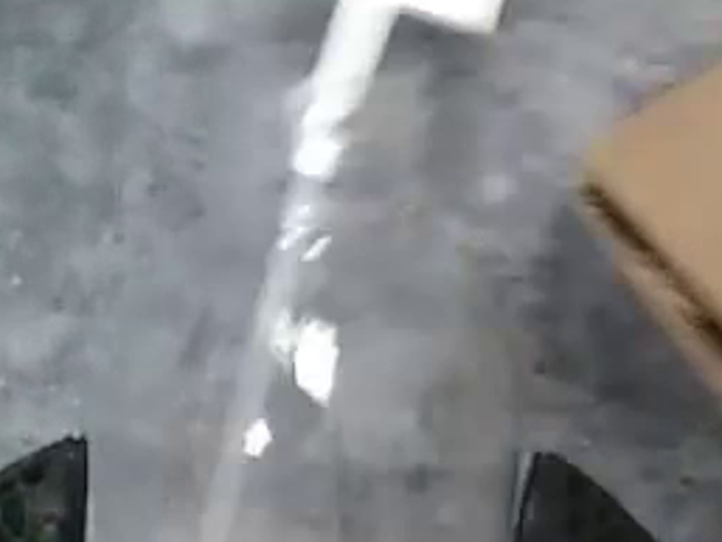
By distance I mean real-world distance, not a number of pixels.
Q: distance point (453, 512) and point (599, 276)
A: Approx. 3.6 centimetres.
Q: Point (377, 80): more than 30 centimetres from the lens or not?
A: No.
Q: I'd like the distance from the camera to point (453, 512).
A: Approx. 16.6 centimetres.
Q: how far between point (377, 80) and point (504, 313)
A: Approx. 3.3 centimetres.
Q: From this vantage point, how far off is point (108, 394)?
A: Approx. 15.5 centimetres.
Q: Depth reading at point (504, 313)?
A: Approx. 15.8 centimetres.
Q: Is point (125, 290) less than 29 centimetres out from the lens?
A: Yes.
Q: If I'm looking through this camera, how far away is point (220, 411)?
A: Approx. 15.8 centimetres.
